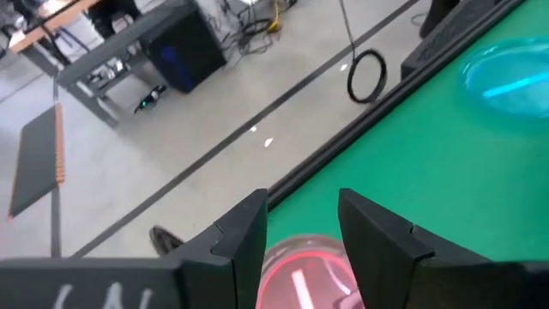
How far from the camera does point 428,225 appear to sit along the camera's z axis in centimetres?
31.9

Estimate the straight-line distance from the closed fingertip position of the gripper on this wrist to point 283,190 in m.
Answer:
0.287

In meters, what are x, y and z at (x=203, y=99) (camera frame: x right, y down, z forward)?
(-0.589, -0.471, 2.247)

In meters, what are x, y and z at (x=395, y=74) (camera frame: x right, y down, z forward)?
(0.728, -0.508, 1.688)

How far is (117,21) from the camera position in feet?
7.326

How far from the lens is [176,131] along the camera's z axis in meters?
2.106

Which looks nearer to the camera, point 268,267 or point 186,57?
point 268,267

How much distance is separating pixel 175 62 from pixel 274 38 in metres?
0.877

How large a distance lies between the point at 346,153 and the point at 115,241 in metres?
1.713

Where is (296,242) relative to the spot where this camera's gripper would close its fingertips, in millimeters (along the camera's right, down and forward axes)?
(15, 90, 248)

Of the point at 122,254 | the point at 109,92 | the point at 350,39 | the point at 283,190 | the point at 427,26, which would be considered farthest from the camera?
the point at 109,92

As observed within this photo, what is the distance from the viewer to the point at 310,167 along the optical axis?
403 millimetres

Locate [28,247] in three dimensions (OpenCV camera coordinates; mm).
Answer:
(-1702, 619, 1891)

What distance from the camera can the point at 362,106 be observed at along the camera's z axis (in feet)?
5.280

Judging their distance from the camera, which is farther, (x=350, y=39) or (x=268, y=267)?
(x=350, y=39)

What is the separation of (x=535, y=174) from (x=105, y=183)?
2.326 metres

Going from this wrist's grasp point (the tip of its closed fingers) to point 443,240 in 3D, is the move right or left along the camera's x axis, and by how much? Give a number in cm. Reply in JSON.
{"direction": "right", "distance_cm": 3.0}

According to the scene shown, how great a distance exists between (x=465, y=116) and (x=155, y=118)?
7.641 ft

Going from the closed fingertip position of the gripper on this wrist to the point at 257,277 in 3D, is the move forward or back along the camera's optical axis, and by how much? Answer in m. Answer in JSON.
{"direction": "back", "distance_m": 0.021}

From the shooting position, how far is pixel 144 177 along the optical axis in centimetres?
192.1

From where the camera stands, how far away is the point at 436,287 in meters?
0.051

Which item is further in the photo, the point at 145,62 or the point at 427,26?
the point at 145,62

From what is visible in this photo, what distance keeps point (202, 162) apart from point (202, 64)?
3.183ft

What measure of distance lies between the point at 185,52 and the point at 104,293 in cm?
241.5

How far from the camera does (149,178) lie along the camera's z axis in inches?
74.65

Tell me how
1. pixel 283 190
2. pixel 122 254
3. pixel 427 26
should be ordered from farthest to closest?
pixel 427 26 > pixel 122 254 > pixel 283 190

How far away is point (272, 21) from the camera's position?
2591mm
